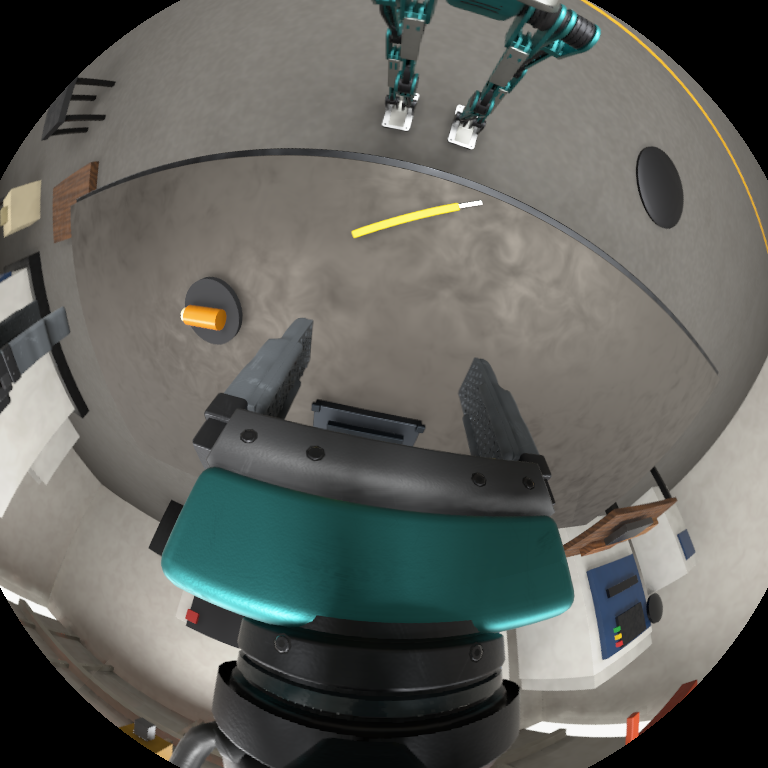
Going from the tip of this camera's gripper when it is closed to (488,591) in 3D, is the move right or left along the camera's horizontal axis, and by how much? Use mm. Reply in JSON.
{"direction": "right", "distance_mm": 17}

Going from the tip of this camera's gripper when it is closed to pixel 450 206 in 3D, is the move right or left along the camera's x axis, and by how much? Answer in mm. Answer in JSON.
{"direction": "right", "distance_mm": 77}

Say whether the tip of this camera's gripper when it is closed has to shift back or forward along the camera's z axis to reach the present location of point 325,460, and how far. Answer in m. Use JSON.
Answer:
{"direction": "back", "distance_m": 0.093}

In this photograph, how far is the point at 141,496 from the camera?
372.2 cm

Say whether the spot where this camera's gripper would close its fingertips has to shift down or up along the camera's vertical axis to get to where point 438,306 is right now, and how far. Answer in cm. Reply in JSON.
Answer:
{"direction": "up", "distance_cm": 9.4}

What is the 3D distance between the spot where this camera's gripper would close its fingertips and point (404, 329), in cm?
23.8

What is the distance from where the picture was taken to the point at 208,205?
264mm

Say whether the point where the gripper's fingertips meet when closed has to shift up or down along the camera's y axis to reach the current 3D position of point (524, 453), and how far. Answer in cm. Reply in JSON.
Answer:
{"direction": "down", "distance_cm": 4.2}

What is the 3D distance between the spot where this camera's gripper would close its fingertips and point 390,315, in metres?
0.231

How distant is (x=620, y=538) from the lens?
1.081 m

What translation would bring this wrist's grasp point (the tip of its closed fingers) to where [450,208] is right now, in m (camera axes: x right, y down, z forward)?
(0.077, -0.200, 0.112)

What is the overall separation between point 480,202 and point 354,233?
6.51 inches

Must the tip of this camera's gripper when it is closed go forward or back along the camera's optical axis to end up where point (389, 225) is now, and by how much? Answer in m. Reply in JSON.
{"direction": "forward", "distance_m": 0.131}

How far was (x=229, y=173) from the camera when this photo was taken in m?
0.238

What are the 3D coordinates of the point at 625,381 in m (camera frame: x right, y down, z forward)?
(0.528, -0.005, 0.401)

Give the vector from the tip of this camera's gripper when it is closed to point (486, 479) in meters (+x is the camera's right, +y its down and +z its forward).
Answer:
(0.024, 0.041, -0.088)

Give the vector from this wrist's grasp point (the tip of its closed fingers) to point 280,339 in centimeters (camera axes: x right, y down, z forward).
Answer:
(-5.2, -0.5, -3.8)

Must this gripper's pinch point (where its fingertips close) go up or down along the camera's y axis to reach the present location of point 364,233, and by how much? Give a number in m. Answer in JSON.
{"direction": "up", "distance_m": 0.173}
